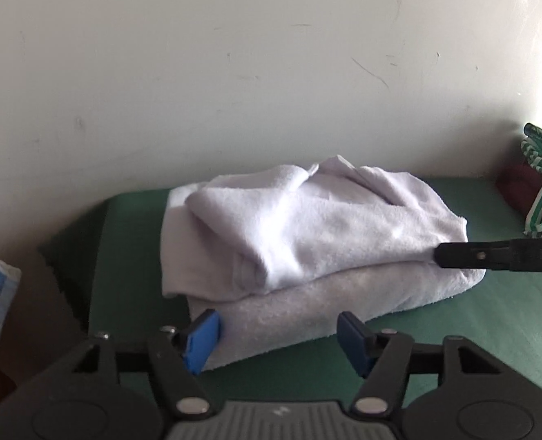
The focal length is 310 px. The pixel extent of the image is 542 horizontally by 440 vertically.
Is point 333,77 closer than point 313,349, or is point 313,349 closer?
point 313,349

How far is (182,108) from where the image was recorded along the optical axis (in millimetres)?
241

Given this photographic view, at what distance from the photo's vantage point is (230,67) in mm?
232

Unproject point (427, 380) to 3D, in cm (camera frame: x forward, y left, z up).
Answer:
(16.9, -10.9, -11.0)

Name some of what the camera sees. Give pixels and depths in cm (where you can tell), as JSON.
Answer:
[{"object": "green table", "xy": [498, 339], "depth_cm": 21.2}, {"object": "pale wall", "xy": [274, 74], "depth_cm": 24.8}, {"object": "white cloth", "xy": [315, 250]}]

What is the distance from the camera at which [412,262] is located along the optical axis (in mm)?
217

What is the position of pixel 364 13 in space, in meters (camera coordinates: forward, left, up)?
(0.230, -0.085, 0.199)

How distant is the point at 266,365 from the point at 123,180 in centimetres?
20.5

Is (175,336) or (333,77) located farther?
(333,77)

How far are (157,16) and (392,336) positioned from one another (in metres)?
0.26

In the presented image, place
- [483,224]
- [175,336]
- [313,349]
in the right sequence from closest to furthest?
[175,336] < [313,349] < [483,224]

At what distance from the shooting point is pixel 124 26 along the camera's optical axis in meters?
0.18

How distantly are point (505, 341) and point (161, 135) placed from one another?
1.231 feet

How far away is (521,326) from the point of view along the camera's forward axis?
0.23m

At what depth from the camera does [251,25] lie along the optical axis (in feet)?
0.70

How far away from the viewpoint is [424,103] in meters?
0.31

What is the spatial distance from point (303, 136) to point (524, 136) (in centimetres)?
46.5

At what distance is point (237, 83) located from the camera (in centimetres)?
24.3
